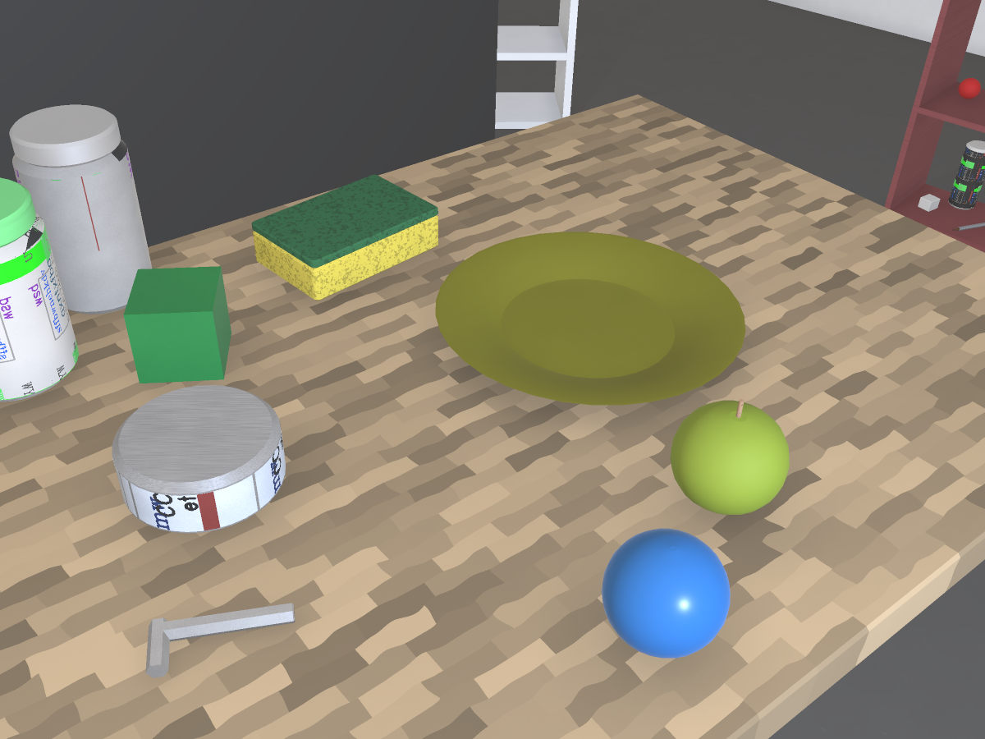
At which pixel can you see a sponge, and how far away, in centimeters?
(345, 236), 69.9 centimeters

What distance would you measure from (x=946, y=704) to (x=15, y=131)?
1.123 metres

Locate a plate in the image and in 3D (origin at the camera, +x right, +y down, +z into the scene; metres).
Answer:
(590, 319), at (0.065, -0.033, 0.676)

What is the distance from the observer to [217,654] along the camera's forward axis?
0.462 m

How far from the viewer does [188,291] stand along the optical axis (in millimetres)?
608

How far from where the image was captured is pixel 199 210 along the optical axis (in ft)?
3.355

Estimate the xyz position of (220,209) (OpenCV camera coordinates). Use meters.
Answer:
(-0.275, -0.161, 1.037)

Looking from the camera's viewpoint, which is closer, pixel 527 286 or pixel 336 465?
pixel 336 465

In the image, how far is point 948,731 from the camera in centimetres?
115.9

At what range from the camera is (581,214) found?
79.8 cm

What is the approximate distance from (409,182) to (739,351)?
33.1 cm

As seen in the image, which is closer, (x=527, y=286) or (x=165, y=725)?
(x=165, y=725)

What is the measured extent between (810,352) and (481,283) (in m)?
0.219

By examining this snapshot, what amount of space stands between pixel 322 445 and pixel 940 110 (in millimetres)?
1770

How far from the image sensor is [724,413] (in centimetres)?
52.0

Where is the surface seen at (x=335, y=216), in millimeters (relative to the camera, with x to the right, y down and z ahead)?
(-110, -107, 720)

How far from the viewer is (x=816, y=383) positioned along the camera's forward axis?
2.078ft

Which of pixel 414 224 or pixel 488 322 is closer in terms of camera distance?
pixel 488 322

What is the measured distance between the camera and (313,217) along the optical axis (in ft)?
2.358
